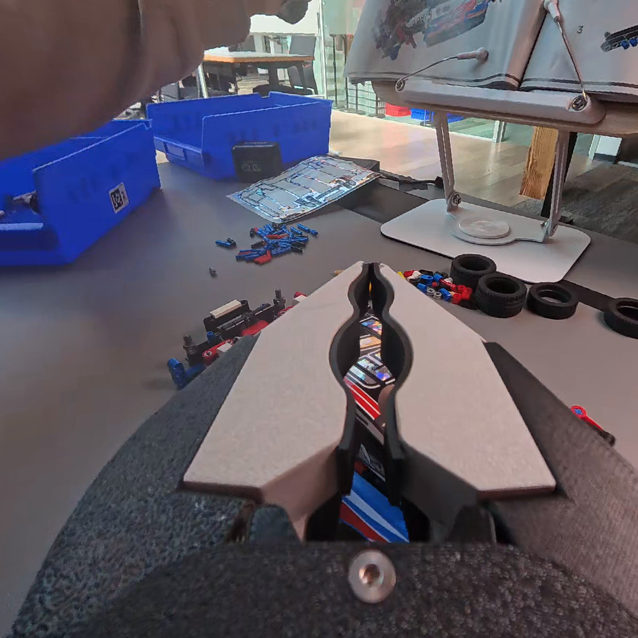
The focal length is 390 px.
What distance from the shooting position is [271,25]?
9.002 ft

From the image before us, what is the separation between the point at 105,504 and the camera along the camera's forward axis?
68 mm

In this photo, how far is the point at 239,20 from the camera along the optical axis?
374 millimetres

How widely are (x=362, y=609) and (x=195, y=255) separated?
45.7 cm

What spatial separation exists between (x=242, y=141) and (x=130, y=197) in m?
0.201

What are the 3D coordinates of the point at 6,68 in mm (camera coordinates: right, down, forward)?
(-206, -169, 289)

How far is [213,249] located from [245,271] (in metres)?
0.072

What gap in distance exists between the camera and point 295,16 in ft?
1.401

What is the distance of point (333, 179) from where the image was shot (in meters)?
0.598

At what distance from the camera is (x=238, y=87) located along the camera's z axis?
373.8cm

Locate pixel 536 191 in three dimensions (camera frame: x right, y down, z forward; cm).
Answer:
(141.4, -83.4, 232.4)

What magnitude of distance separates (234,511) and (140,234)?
0.527m

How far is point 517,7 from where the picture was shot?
30.3 centimetres

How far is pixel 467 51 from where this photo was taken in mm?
352

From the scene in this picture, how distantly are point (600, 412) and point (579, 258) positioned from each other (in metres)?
0.238

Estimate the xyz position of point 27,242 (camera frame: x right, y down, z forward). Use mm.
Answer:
(-289, -80, 442)

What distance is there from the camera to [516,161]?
306.1 cm
